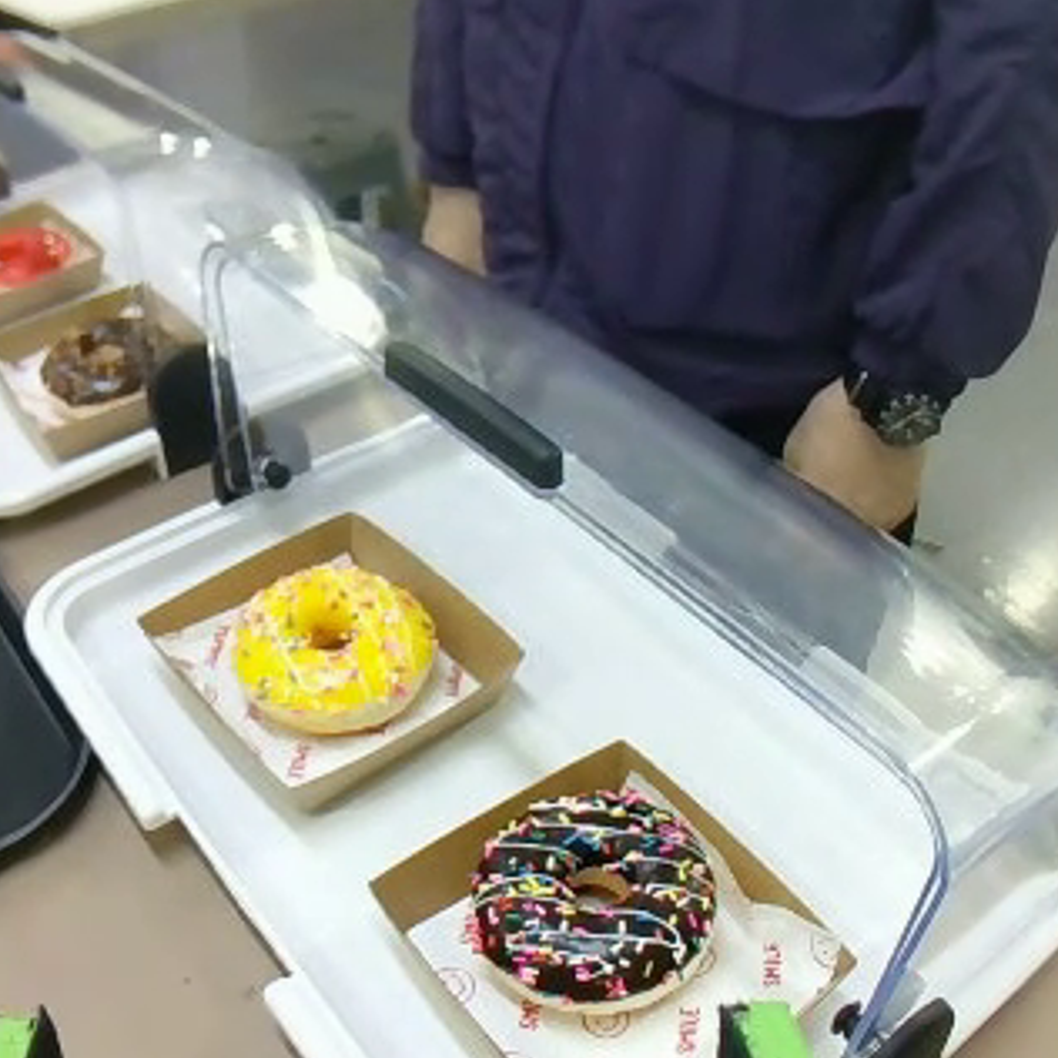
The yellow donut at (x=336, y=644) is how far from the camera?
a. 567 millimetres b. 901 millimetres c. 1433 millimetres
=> a
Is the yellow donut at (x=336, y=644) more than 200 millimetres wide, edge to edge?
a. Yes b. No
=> b
